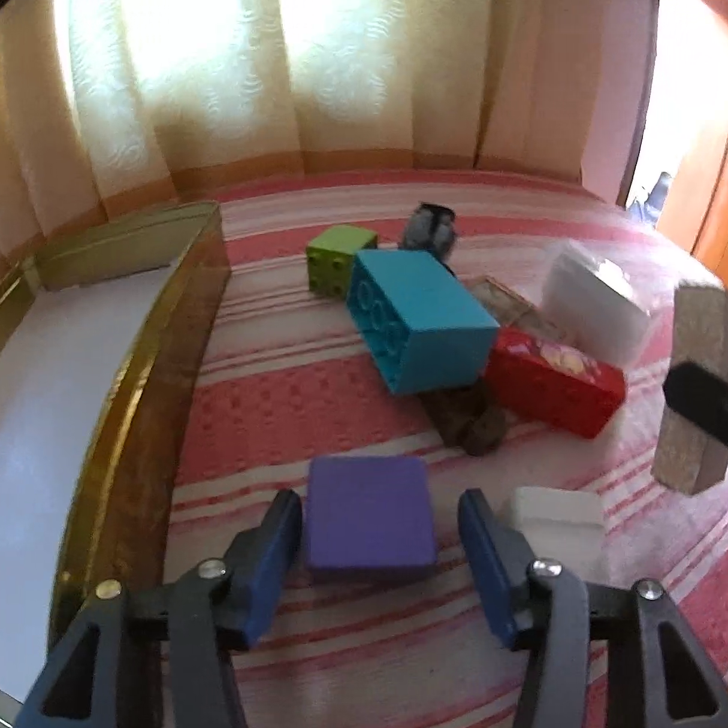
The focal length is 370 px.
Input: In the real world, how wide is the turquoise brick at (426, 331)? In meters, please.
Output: 0.049 m
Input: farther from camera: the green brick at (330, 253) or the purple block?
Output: the green brick
